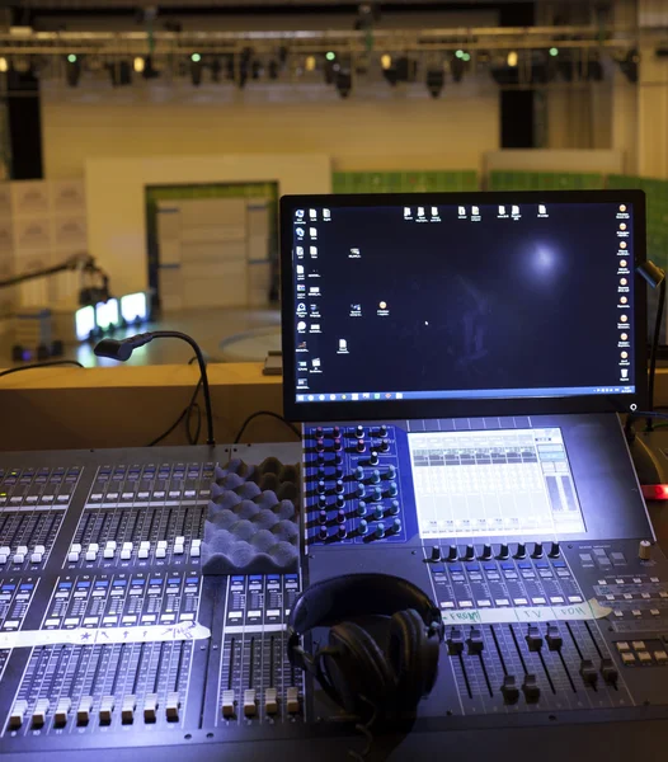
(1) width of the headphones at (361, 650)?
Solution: 0.17 metres
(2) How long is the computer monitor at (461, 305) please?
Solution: 0.47 metres
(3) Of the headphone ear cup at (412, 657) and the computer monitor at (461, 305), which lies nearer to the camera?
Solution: the headphone ear cup
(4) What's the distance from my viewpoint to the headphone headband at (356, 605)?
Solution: 1.92 metres
